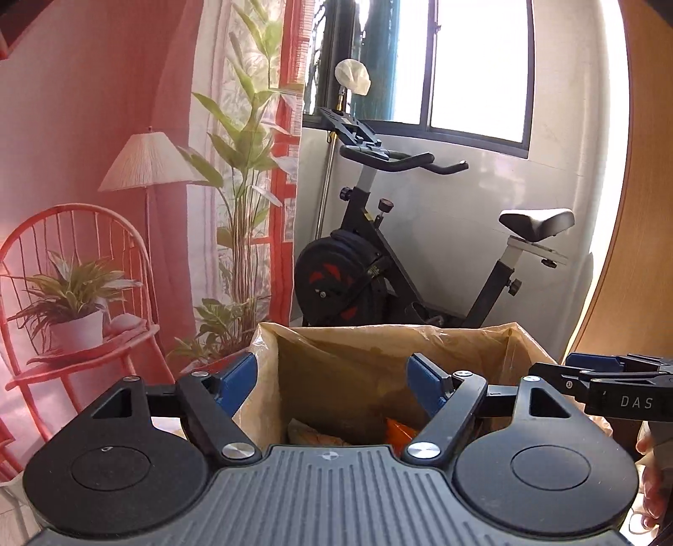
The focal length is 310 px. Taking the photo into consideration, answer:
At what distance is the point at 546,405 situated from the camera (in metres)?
0.074

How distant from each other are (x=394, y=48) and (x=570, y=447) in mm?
1747

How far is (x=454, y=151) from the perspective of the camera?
3.571ft

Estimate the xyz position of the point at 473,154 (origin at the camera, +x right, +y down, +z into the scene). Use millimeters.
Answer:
(547, -498, 1045)

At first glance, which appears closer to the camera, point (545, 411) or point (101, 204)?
point (545, 411)

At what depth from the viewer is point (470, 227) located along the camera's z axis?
1.131 meters

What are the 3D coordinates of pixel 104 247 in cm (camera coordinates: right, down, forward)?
(-48.4, -7.8, 54.3)

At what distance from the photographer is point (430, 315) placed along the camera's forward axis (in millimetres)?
1038

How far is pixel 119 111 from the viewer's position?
1.504 ft

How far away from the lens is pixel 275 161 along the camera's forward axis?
0.854m

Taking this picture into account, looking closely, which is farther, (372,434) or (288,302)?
(288,302)

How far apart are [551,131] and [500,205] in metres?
0.366

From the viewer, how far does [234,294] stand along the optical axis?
905 millimetres

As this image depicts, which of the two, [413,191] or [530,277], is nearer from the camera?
[530,277]

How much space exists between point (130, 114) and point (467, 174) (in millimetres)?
1121

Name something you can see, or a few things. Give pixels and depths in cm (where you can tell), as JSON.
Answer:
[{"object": "paler crumpled packet", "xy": [316, 437], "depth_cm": 32.6}, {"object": "pinkish backdrop", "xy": [84, 105]}, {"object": "brown bag-lined box", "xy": [379, 336], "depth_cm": 32.0}, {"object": "orange snack bag", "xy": [400, 429], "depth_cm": 30.9}]

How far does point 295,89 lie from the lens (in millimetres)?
797

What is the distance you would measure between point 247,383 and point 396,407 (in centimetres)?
26.4
